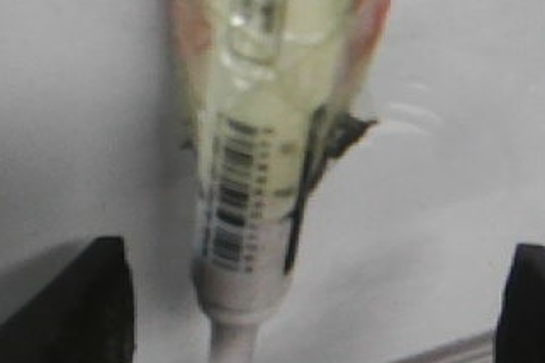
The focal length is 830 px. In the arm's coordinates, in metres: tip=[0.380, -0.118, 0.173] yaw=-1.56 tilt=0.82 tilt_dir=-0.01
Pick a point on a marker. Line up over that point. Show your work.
Marker: at (274, 27)
Spot straight below the gripper: (306, 350)
Offset right in the picture: about -0.008 m
Offset up in the picture: about 0.023 m
Picture right, in the arm's axes = (cos(yaw), sin(yaw)) = (cos(-1.56), sin(-1.56)) = (0.011, -1.000)
Picture up, in the arm's axes = (-sin(yaw), cos(yaw)) = (1.000, 0.011)
Move = offset right * picture right + offset up * picture up = -0.008 * (0.011, -1.000) + 0.023 * (1.000, 0.011) = (0.023, 0.008) m
Target = tip + move = (0.380, -0.118) + (0.023, 0.008) = (0.403, -0.110) m
Length of the move = sqrt(0.023^2 + 0.008^2) = 0.024 m
Lined up before moving (within 0.02 m)? 0.024 >= 0.02, so no
